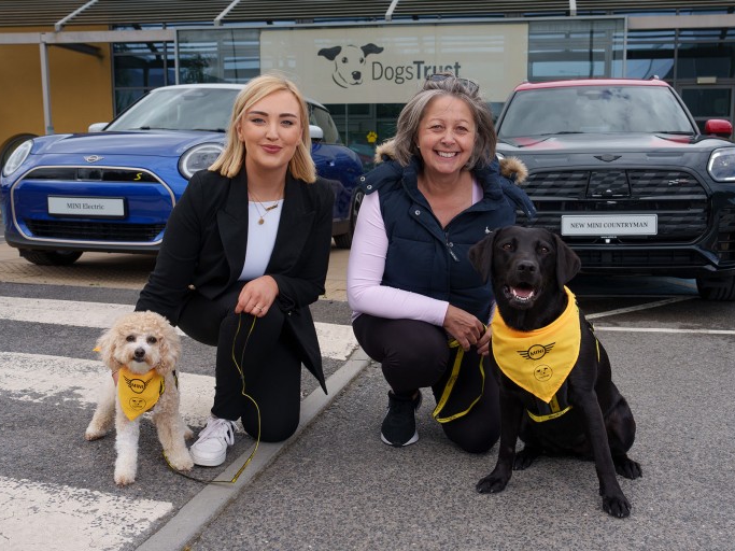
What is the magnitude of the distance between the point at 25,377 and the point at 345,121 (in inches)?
419

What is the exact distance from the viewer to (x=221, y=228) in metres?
3.06

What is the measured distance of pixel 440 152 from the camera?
10.2ft

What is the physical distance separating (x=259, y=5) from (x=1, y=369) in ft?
39.1

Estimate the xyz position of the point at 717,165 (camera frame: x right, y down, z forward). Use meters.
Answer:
(2.50, -0.79, 5.11)

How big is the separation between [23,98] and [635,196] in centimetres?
1787

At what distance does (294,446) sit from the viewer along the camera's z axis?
3.18 metres

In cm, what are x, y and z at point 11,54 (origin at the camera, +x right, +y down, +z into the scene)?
(-905, -562, 1856)

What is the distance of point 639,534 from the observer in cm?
240

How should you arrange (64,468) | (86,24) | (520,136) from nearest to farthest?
(64,468), (520,136), (86,24)

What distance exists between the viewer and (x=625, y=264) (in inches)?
201

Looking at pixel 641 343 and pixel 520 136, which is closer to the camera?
pixel 641 343

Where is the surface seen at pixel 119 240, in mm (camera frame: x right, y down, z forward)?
(-2033, -288, 5979)

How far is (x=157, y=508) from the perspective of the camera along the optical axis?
8.41ft

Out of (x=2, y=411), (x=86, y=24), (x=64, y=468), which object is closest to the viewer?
(x=64, y=468)

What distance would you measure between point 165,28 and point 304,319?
13468 millimetres

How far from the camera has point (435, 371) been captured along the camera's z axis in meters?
3.08

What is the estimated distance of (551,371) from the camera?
101 inches

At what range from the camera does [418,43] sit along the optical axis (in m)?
12.8

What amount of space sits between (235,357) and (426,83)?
1.49m

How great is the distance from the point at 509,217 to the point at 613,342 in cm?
197

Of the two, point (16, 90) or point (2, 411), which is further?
point (16, 90)

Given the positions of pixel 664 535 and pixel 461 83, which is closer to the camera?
pixel 664 535
